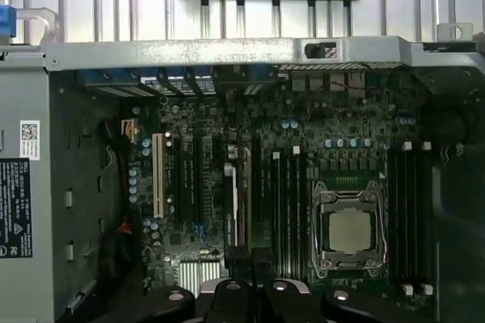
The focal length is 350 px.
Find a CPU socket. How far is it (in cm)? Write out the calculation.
Location: (347, 218)
Edge pixels: (347, 191), (349, 270)
Size in the image = sqrt((349 - 347)^2 + (270 - 191)^2) = 79 px
Real size ≈ 8.2 cm
Depth = focal length * real size / size in the image = 350 * 8.2 / 79 = 36.3 cm
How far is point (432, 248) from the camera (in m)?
0.37
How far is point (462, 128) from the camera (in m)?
0.32
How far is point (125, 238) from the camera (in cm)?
33.7
